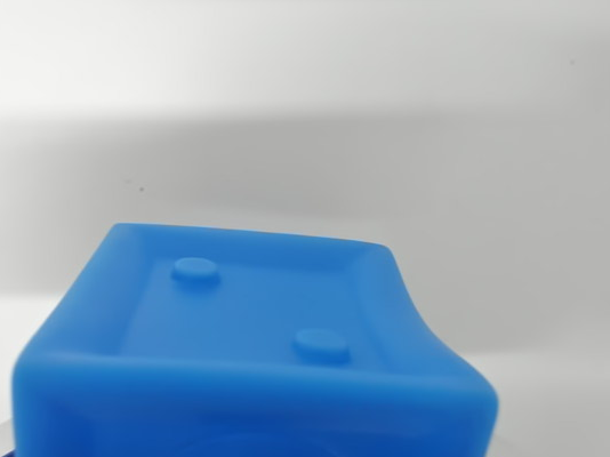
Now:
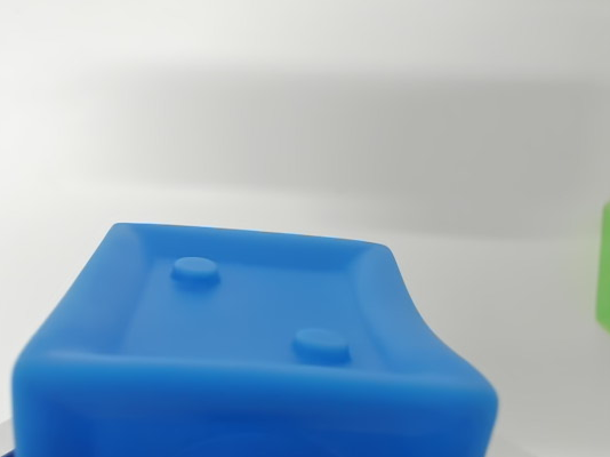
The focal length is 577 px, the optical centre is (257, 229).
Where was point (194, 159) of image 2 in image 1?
out of view
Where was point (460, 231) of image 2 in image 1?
out of view
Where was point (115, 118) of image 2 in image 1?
out of view
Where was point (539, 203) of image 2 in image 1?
out of view
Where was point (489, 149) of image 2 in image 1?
out of view
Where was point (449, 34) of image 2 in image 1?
out of view
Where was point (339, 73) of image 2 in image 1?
out of view
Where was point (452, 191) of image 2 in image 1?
out of view
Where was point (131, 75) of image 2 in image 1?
out of view
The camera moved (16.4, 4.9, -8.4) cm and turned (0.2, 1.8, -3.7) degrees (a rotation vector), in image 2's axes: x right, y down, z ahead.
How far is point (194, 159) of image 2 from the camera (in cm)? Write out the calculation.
Match in image 1: out of view, so can't triangulate
Estimated depth: about 23.7 cm
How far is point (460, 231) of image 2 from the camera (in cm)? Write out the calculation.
Match in image 1: out of view, so can't triangulate
Estimated depth: about 24.5 cm
